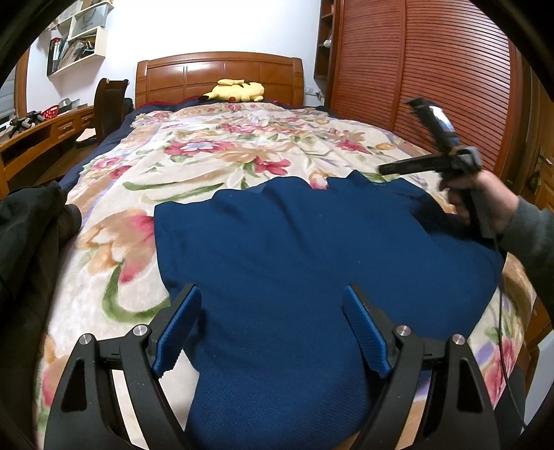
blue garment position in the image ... x=294, y=249
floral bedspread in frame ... yes
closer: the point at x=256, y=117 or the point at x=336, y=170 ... the point at x=336, y=170
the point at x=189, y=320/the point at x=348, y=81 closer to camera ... the point at x=189, y=320
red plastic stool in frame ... no
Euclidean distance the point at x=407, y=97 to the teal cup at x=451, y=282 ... not in frame
